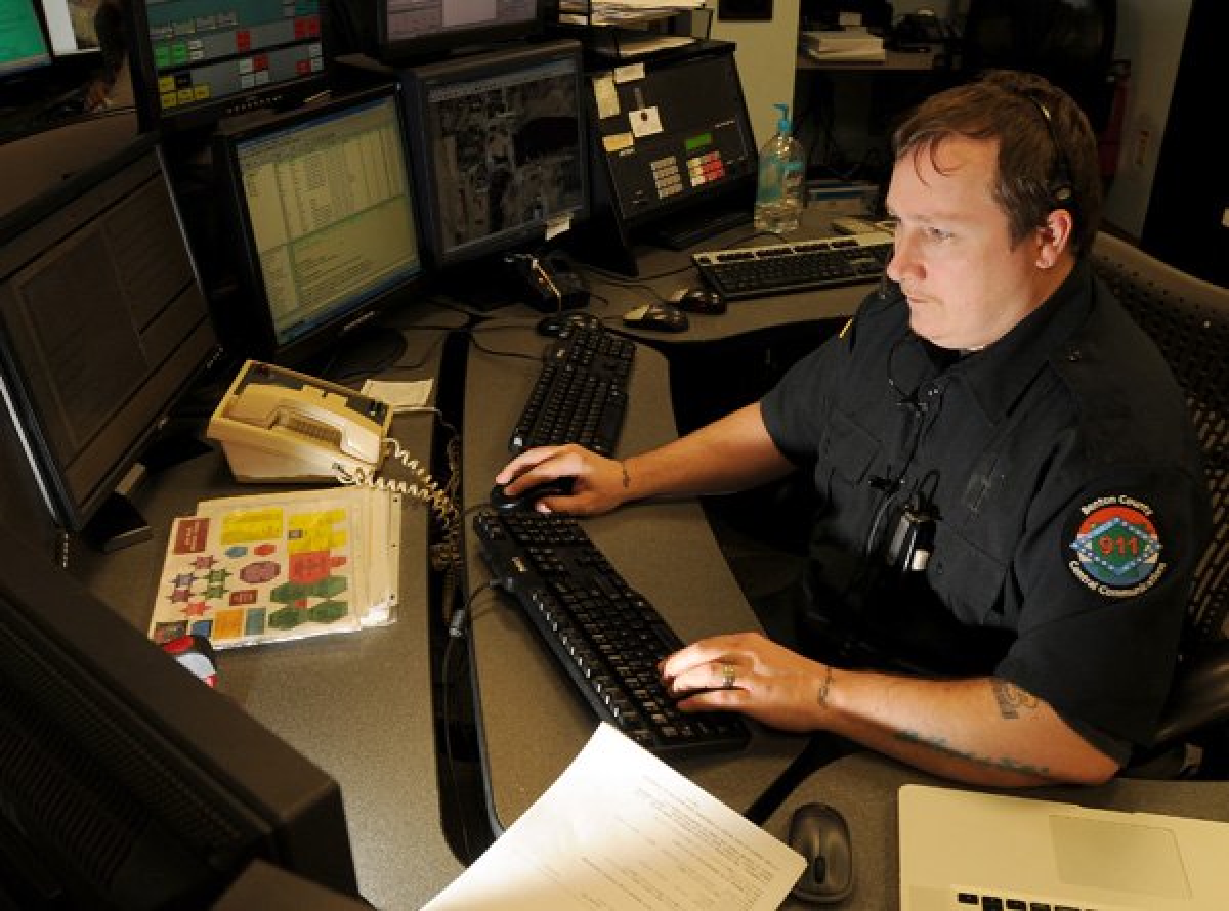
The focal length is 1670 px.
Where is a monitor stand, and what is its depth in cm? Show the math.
Location: (119, 502)
Edge pixels: (95, 549), (185, 435)
Span in pixels = √((185 - 95)² + (549 - 435)²) = 145 px
Actual span ≈ 17.7 cm
Distance = focal length · actual span / span in pixels = 1670 · 17.7 / 145 = 203.9 cm
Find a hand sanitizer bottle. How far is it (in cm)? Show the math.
Location: (781, 179)
Edge pixels: (777, 232), (787, 105)
Span in pixels = √((787 - 777)² + (232 - 105)²) = 127 px
Actual span ≈ 23.4 cm
Distance = focal length · actual span / span in pixels = 1670 · 23.4 / 127 = 307.7 cm
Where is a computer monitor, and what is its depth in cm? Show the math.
Location: (316, 224)
Edge pixels: (283, 365), (347, 97)
Span in pixels = √((347 - 283)² + (365 - 97)²) = 276 px
Actual span ≈ 37.8 cm
Distance = focal length · actual span / span in pixels = 1670 · 37.8 / 276 = 228.7 cm
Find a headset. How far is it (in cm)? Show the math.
Location: (1062, 164)
Edge pixels: (1039, 99), (1070, 207)
Span in pixels = √((1070 - 1039)² + (207 - 99)²) = 112 px
Actual span ≈ 12.2 cm
Distance = focal length · actual span / span in pixels = 1670 · 12.2 / 112 = 181.9 cm
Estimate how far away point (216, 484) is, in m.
2.126
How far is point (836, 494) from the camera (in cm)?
210.2
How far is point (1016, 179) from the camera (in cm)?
180.8
